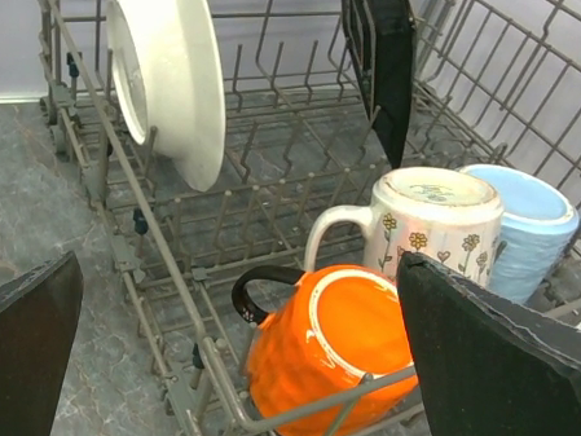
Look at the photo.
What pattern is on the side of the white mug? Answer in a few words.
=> Small flowers and hearts
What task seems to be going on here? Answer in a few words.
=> Loading or unloading a dish rack
What is the distance between the camera and the dark square plate at (373, 17)? Tell me briefly.
=> Around 475 millimetres.
what depth is the spot at (17, 206) at
Tell me briefly.
=> The spot at (17, 206) sits about 471 millimetres away.
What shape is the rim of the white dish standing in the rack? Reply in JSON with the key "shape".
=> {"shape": "round"}
